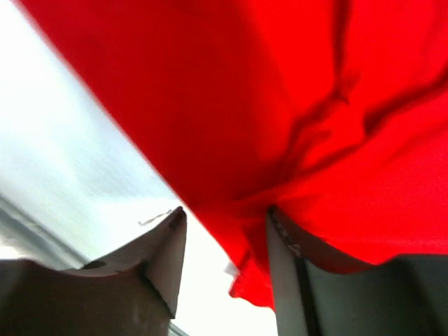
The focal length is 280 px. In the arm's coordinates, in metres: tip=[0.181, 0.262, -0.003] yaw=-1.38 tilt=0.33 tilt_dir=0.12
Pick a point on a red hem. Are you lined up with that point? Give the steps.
Red hem: pixel (252, 266)
Spot straight below the gripper: (223, 210)
Error right in the image ≈ 0.017 m
Error up in the image ≈ -0.042 m
Image right, in the arm's axes = (cos(yaw), sin(yaw)) = (cos(-1.38), sin(-1.38)) = (0.190, -0.982)
Image up, in the arm's axes = (-sin(yaw), cos(yaw)) = (0.982, 0.190)
Move = error right · image right + error up · image up = 0.017 · (0.190, -0.982) + (-0.042) · (0.982, 0.190) = (-0.038, -0.025) m
Target = tip + move = (0.181, 0.262) + (-0.038, -0.025) = (0.143, 0.237) m
Distance to move = √((-0.038)² + (-0.025)²) = 0.045 m
Lined up (within 0.02 m)? 0.045 ≥ 0.02, so no
